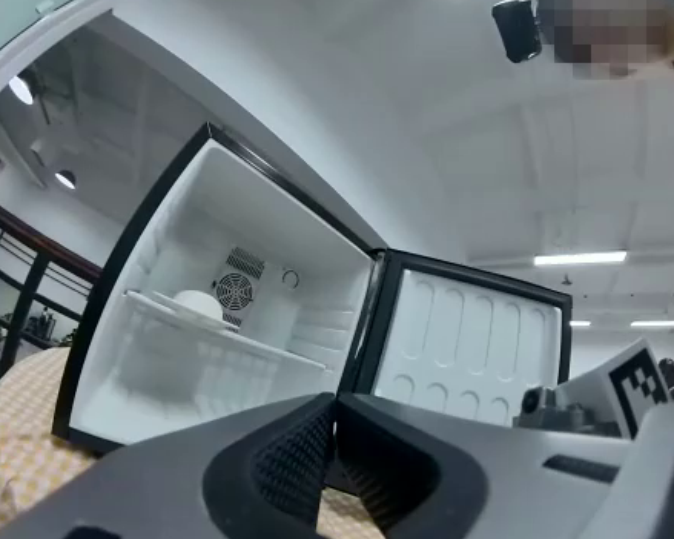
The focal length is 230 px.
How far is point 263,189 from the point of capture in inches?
14.10

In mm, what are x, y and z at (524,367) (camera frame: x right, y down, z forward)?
(343, 174, 338)

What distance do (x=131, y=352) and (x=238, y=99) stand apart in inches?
57.06

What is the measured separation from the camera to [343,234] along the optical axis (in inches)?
17.12

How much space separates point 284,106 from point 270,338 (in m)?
1.57

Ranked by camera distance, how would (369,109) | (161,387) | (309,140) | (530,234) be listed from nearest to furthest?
(161,387)
(309,140)
(369,109)
(530,234)

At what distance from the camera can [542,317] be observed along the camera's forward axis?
366 mm

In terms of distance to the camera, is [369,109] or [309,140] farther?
[369,109]

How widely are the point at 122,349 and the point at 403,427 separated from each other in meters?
0.50

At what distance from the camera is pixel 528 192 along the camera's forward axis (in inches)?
101.24

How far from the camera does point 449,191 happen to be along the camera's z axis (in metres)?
3.06

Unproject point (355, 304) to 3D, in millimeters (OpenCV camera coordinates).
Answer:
(36, 69, 450)

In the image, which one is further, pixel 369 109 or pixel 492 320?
pixel 369 109

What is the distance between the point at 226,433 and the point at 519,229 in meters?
4.27

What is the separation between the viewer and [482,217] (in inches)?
127.23

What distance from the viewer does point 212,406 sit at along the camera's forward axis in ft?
1.33

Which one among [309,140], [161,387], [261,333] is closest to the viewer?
[161,387]

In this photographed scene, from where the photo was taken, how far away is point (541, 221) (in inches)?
111.51

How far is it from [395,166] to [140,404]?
102.96 inches

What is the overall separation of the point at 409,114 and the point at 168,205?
2864 mm

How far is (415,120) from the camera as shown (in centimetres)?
236.8

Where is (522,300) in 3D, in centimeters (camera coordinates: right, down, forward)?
(36.4, 5.6, 38.7)

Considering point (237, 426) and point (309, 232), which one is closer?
point (237, 426)
